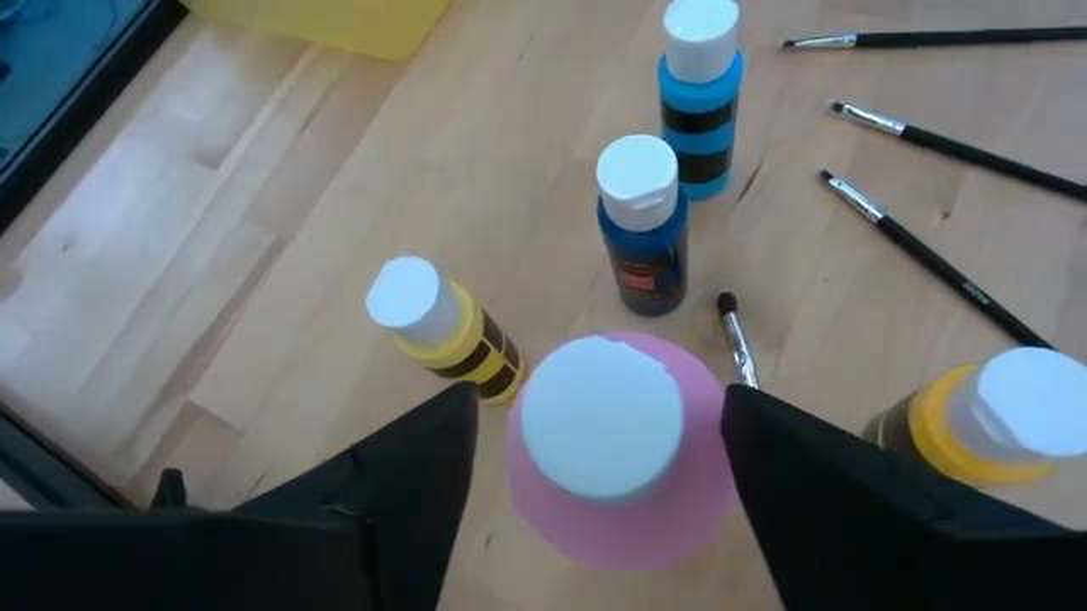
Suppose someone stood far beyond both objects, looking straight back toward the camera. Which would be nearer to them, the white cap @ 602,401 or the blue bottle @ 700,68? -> The blue bottle.
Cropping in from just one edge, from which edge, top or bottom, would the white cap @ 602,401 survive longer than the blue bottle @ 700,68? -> Top.
